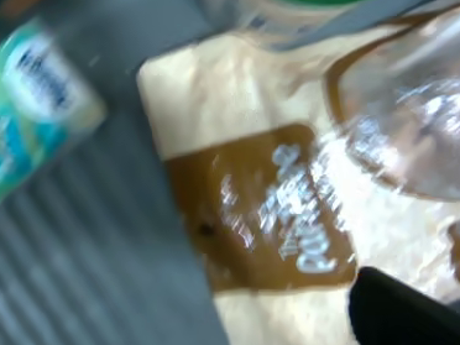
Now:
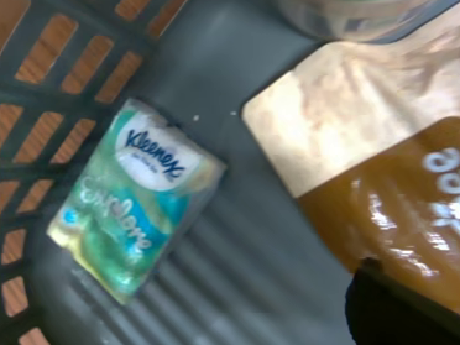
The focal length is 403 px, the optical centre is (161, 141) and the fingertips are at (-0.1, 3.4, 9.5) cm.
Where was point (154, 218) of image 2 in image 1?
[28, 144]
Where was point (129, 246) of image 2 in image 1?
out of view
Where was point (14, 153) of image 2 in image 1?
out of view
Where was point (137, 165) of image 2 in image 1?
[24, 89]
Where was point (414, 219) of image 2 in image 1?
[251, 198]
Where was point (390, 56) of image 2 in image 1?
[273, 62]
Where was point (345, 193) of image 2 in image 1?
[205, 165]
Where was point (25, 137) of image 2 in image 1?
out of view
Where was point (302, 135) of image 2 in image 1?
[184, 105]
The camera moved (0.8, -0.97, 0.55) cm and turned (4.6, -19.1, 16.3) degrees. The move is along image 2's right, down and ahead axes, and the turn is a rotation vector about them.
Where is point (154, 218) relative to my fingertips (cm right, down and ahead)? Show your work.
Same point in image 1: (28, 144)
Lens distortion: small
Corrected for the turn = (28, 144) rotated by (-4.6, 19.1, -16.3) degrees = (175, 192)
Disparity in y = 192 - 218 = -26 px
Pixels from centre = 192 - 141 = 51 px
Depth = (focal length * move down - pixels from centre * move ahead) / disparity = (403 * (-0.97) - 51 * 0.55) / (-26) = (-390.91 - 28.05) / (-26) = -418.96 / (-26) = 16.1 cm
Right of the camera = (x - centre x) * depth / focal length = (154 - 161) * 16.1 / 403 = -0.3 cm
Down from the camera = (y - centre y) * depth / focal length = (218 - 141) * 16.1 / 403 = 3.1 cm
Offset = (right, down, depth) - fingertips = (-0.3, 3.1, 16.1) - (-0.1, 3.4, 9.5) = (-0.2, -0.3, 6.6) cm
Is that point where the fingertips would close? no
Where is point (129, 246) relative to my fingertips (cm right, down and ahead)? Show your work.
Same point in image 1: out of view, so can't triangulate
Depth ~ 16.8 cm
Right of the camera = (x - centre x) * depth / focal length = (129 - 161) * 16.8 / 403 = -1.3 cm
Down from the camera = (y - centre y) * depth / focal length = (246 - 141) * 16.8 / 403 = 4.4 cm
Offset = (right, down, depth) - fingertips = (-1.3, 4.4, 16.8) - (-0.1, 3.4, 9.5) = (-1.2, 1.0, 7.3) cm
Is that point where the fingertips would close? no
